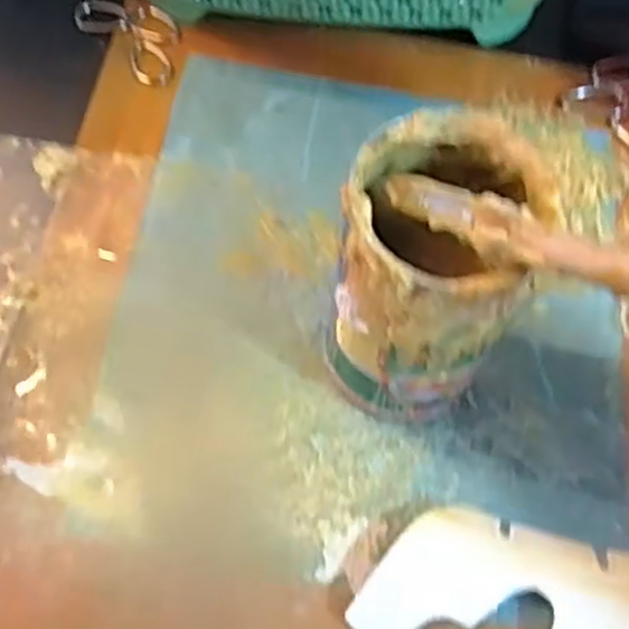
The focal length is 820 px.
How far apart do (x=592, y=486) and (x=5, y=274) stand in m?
0.26

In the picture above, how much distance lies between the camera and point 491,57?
0.44 metres

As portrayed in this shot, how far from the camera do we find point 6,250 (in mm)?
366

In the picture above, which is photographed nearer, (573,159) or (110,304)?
(110,304)

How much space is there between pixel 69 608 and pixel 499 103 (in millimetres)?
308

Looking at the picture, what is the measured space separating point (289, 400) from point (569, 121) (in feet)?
0.69

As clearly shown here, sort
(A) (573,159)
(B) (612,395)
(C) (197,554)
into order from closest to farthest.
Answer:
(C) (197,554) → (B) (612,395) → (A) (573,159)

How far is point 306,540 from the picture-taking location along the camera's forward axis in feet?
1.05

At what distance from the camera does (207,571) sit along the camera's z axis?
311 mm

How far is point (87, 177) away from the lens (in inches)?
15.19

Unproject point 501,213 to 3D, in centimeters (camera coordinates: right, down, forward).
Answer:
(5.3, -2.9, 23.3)

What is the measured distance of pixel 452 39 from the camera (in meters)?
0.45

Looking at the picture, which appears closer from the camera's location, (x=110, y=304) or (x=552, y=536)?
(x=552, y=536)

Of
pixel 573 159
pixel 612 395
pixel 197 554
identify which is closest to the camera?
pixel 197 554

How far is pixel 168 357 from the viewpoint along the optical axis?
35.0 centimetres

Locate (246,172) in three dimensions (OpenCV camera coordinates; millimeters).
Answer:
(-33, -69, 390)

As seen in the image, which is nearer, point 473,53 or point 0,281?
point 0,281

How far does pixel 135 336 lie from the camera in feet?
1.16

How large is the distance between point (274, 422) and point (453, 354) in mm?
94

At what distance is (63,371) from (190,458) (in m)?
0.07

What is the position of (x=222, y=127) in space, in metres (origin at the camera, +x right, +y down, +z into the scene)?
(-0.047, -0.095, 0.402)

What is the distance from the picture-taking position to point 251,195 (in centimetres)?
38.5

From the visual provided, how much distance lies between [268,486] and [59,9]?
0.945 ft
